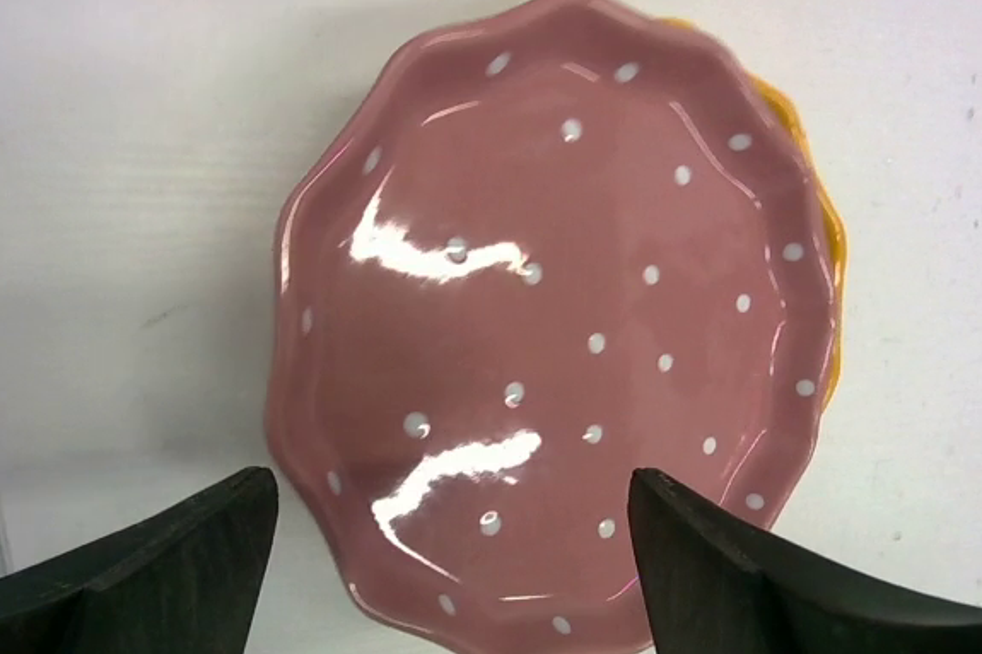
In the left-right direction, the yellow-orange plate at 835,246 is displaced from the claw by 5.2 inches to the right.
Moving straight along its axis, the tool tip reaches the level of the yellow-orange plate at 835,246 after 4.3 inches.
